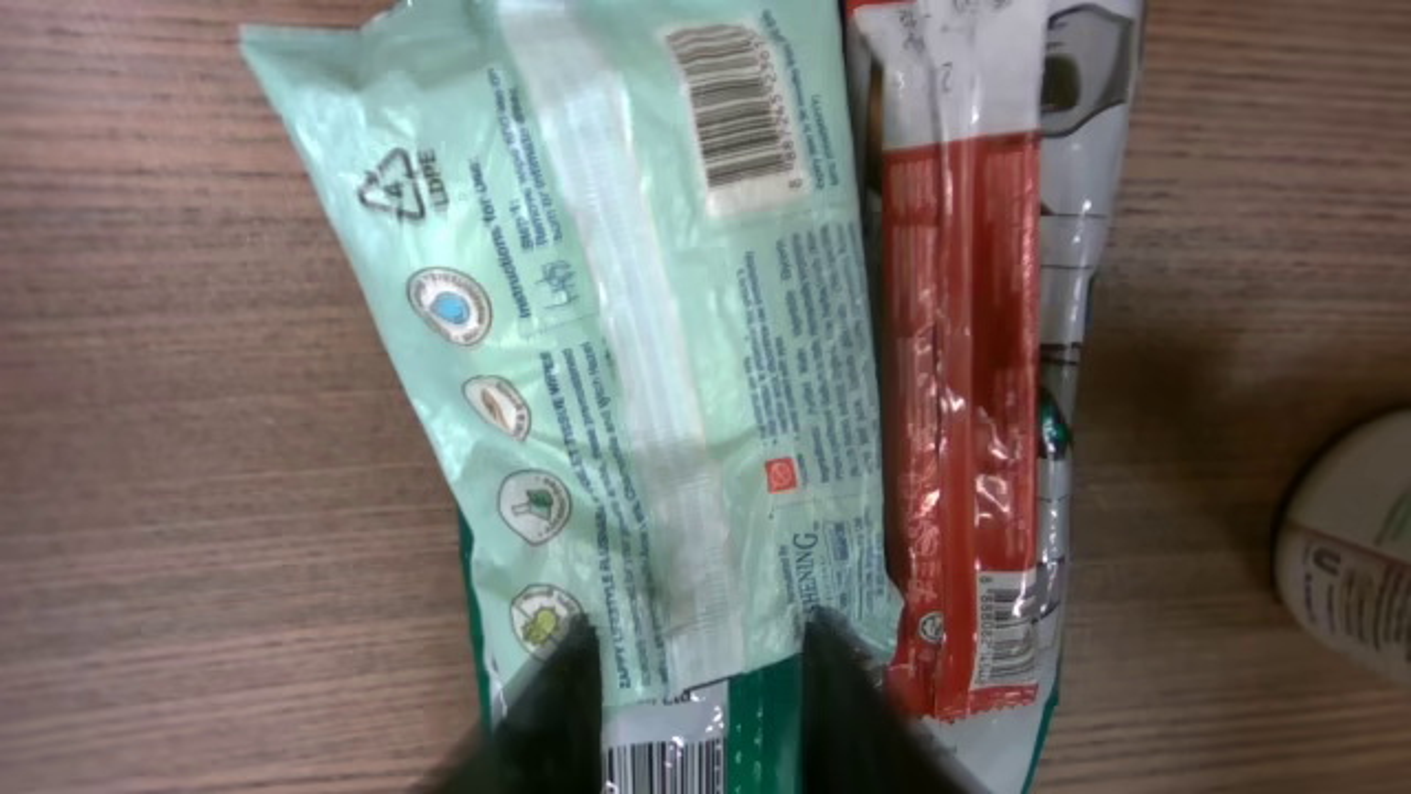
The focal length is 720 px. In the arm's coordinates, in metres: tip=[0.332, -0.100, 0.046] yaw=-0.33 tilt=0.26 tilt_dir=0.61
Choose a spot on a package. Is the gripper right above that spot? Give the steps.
Package: at (580, 155)
Going straight down, the gripper lands at: (680, 572)
Error right in the picture ≈ -0.013 m
Error up in the picture ≈ 0.064 m
Picture right, in the arm's axes = (cos(yaw), sin(yaw)) = (cos(-0.33), sin(-0.33)) = (0.946, -0.324)
Picture up, in the arm's axes = (-sin(yaw), cos(yaw)) = (0.324, 0.946)
Move = error right × picture right + error up × picture up = -0.013 × (0.946, -0.324) + 0.064 × (0.324, 0.946) = (0.008, 0.065) m
New position = tip + move = (0.332, -0.100) + (0.008, 0.065) = (0.340, -0.035) m
Distance to move = √(0.008² + 0.065²) = 0.065 m
Lined up (within 0.02 m)? 0.065 ≥ 0.02, so no
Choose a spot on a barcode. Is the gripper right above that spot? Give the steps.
Barcode: at (722, 54)
Going straight down, the gripper lands at: (680, 572)
Error right in the picture ≈ 0.007 m
Error up in the picture ≈ 0.078 m
Picture right, in the arm's axes = (cos(yaw), sin(yaw)) = (cos(-0.33), sin(-0.33)) = (0.946, -0.324)
Picture up, in the arm's axes = (-sin(yaw), cos(yaw)) = (0.324, 0.946)
Move = error right × picture right + error up × picture up = 0.007 × (0.946, -0.324) + 0.078 × (0.324, 0.946) = (0.032, 0.072) m
New position = tip + move = (0.332, -0.100) + (0.032, 0.072) = (0.364, -0.028) m
Distance to move = √(0.032² + 0.072²) = 0.079 m
Lined up (within 0.02 m)? 0.079 ≥ 0.02, so no
